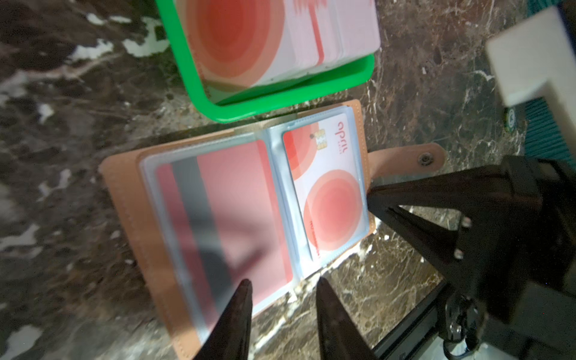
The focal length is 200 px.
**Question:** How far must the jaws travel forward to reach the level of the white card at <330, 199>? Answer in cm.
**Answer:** 5.3 cm

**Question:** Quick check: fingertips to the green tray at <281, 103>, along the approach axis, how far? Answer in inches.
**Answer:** 1.0 in

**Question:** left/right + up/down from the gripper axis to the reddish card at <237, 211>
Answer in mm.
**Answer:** left by 24 mm, up by 24 mm

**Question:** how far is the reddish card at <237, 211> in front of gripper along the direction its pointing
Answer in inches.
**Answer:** 1.0 in

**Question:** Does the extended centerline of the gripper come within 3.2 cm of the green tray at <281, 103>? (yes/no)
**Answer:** no

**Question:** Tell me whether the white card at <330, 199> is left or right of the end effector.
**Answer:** right

